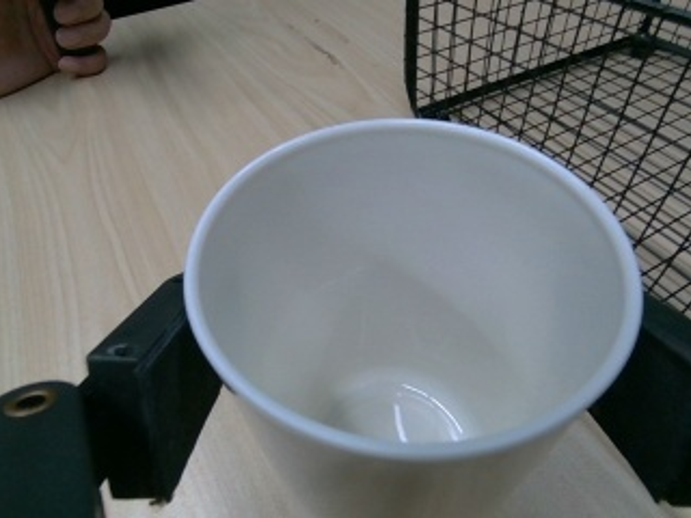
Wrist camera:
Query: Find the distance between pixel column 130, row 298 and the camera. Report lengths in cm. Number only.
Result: 20.4
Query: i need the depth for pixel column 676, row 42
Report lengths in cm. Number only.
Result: 33.2
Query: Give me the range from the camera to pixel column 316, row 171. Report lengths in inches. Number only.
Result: 3.5
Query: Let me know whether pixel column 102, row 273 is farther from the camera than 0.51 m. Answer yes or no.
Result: No
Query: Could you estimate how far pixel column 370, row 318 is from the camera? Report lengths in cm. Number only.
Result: 12.2
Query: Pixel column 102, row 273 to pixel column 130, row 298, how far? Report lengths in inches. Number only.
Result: 1.0
